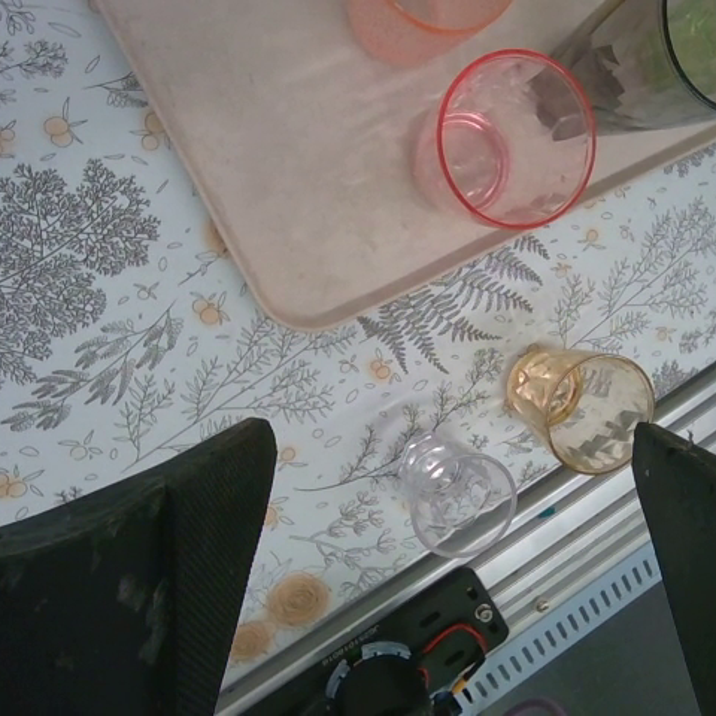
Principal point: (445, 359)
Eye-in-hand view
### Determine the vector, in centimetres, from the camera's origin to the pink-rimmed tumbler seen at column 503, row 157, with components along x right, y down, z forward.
(3.6, -12.8, 36.9)

